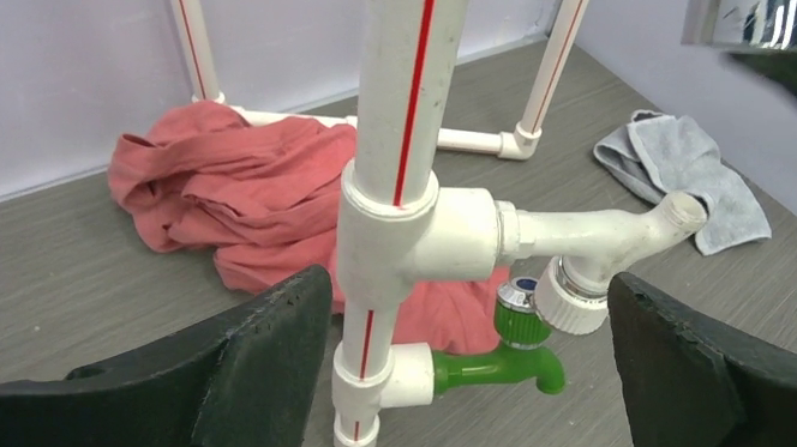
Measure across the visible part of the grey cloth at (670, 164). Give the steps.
Actual span ≈ 21.5 cm
Opposite edges: (629, 123), (747, 241)
Span in the image = sqrt((747 - 629)^2 + (241 - 123)^2) = 167 px
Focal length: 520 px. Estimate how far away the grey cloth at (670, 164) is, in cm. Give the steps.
Depth = focal length * actual span / span in the image = 520 * 21.5 / 167 = 66.9 cm
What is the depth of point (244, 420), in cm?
9.3
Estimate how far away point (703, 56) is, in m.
0.765
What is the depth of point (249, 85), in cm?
61.2
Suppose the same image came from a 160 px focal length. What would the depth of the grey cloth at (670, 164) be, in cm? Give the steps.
Depth = focal length * actual span / span in the image = 160 * 21.5 / 167 = 20.6 cm
